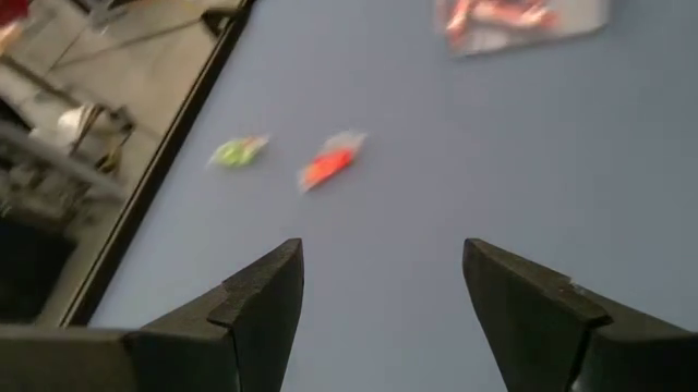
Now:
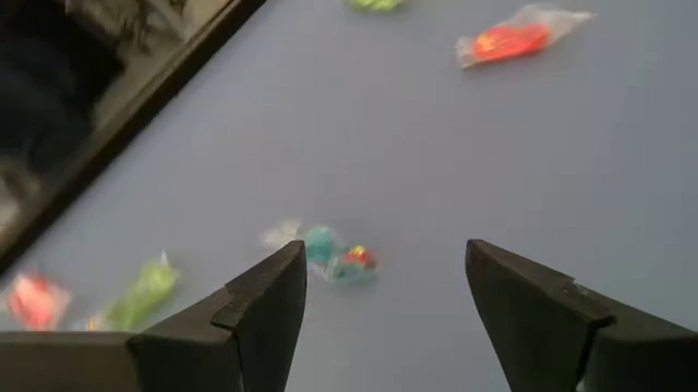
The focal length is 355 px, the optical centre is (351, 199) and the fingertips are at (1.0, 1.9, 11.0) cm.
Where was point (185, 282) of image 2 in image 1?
out of view
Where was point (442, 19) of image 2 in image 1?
[284, 158]
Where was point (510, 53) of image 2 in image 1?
[330, 173]
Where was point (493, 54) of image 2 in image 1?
[321, 176]
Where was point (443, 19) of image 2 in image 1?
[285, 158]
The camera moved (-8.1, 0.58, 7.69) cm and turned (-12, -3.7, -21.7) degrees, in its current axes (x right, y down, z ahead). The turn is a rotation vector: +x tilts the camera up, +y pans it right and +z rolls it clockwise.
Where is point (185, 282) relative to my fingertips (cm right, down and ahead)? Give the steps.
In image 1: out of view, so can't triangulate
Estimated depth ≈ 22.8 cm
Right of the camera = (x − centre x) × depth ÷ focal length = (185 − 351) × 22.8 ÷ 355 = -10.7 cm
Down from the camera = (y − centre y) × depth ÷ focal length = (282 − 199) × 22.8 ÷ 355 = 5.3 cm
Offset = (right, down, depth) − fingertips = (-10.7, 5.3, 22.8) − (1.0, 1.9, 11.0) = (-11.7, 3.4, 11.8) cm
Would the fingertips close on that exact spot? no
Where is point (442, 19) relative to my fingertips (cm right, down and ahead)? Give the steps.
In image 1: (284, 158)
Lens distortion: small
Without the rotation = (284, 158) rotated by (12, 3.7, 21.7) degrees = (339, 63)
Disparity in x = 339 − 442 = -103 px
Pixels from centre = 339 − 351 = -12 px
Depth = (focal length × move right − pixels from centre × move ahead) ÷ disparity = (355 × (-8.1) − (-12) × 7.69) ÷ (-103) = (-2875.5 − (-92.28)) ÷ (-103) = -2783.22 ÷ (-103) = 27.0 cm
Right of the camera ≈ 7.0 cm
Down from the camera ≈ -13.8 cm
Offset = (right, down, depth) − fingertips = (7.0, -13.8, 27.0) − (1.0, 1.9, 11.0) = (6.0, -15.7, 16.0) cm
Would the fingertips close on that exact spot? no
